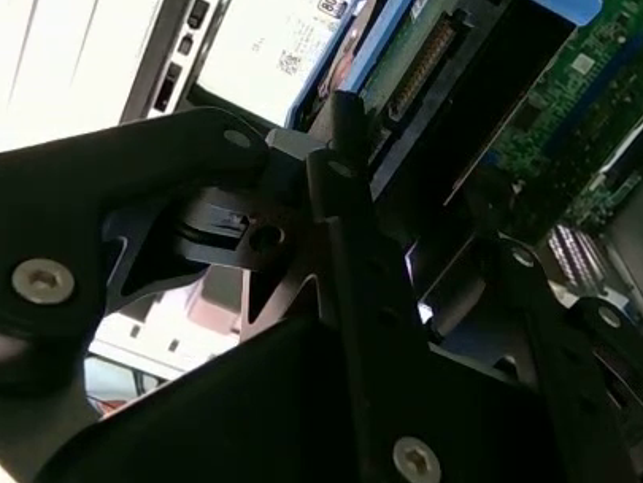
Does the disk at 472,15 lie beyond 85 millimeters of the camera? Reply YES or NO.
YES.
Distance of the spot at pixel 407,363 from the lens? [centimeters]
7.8 centimeters.
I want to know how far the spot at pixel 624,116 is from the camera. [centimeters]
39.0 centimeters.
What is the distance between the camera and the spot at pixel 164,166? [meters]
0.097 meters.
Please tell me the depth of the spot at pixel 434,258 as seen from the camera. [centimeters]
13.4 centimeters.
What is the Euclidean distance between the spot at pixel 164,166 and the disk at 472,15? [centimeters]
6.6 centimeters.
